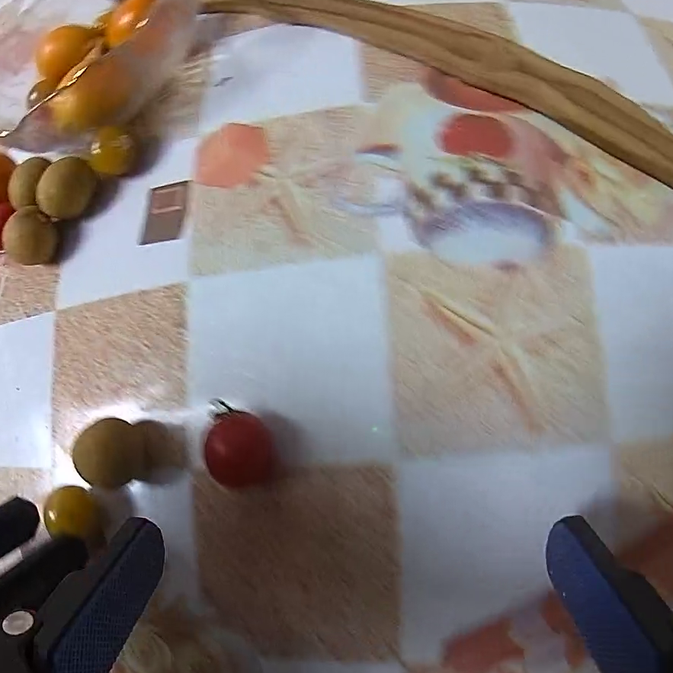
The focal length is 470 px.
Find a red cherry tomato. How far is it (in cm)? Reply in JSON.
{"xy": [240, 453], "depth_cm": 14.7}
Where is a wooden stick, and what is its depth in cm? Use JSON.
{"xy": [494, 64], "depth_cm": 16.2}
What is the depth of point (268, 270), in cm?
16.9
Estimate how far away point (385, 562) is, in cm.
15.1
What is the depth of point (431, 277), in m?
0.159
